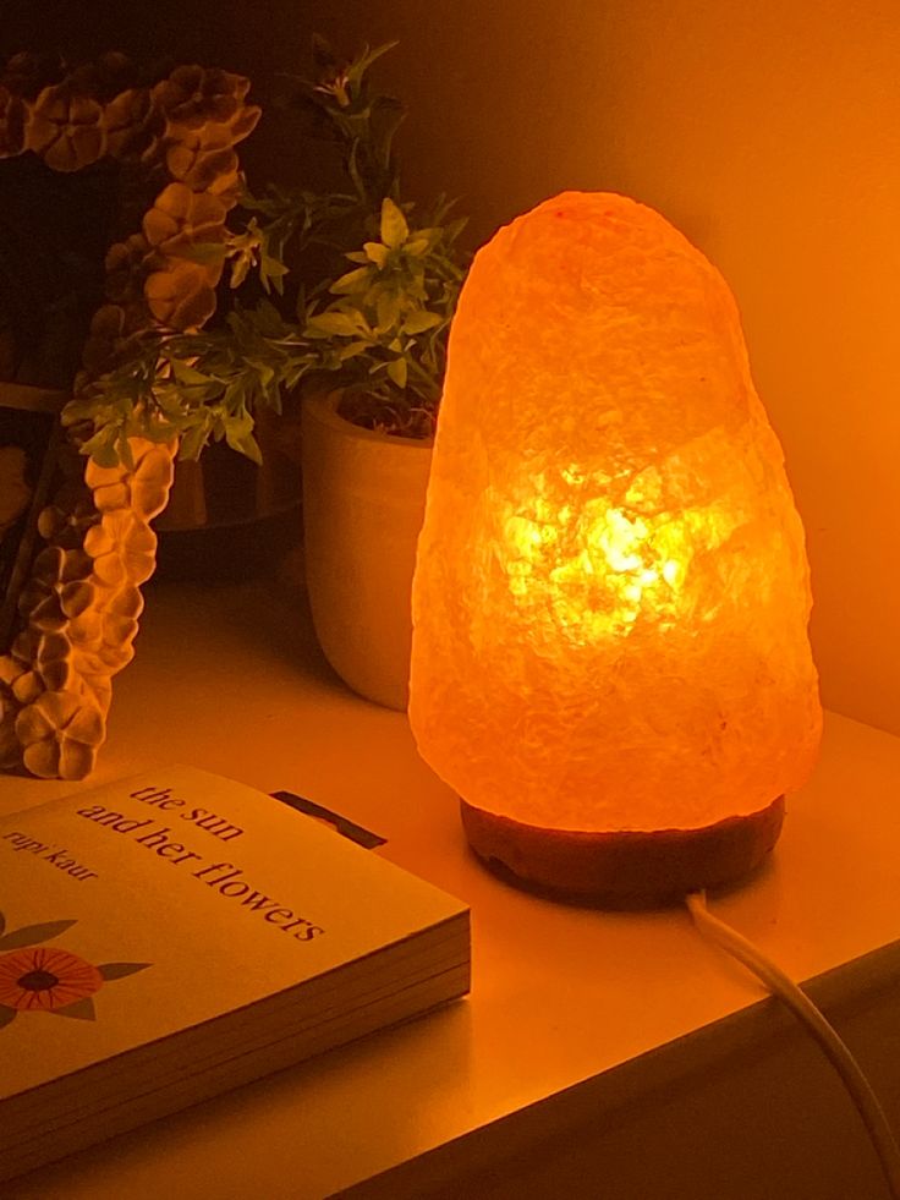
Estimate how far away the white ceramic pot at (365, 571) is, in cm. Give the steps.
Edge pixels: (312, 393), (403, 711)
Physical size ≈ 18.0 cm
Apparent size = √((403 - 312)² + (711 - 393)²) = 331 px
Focal length ≈ 1710 px
Depth = focal length · physical size / apparent size = 1710 · 18.0 / 331 = 93.0 cm
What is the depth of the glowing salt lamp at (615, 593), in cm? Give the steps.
Edge pixels: (615, 195), (615, 907)
Physical size ≈ 29.7 cm
Apparent size = 907 - 195 = 712 px
Depth = focal length · physical size / apparent size = 1710 · 29.7 / 712 = 71.3 cm
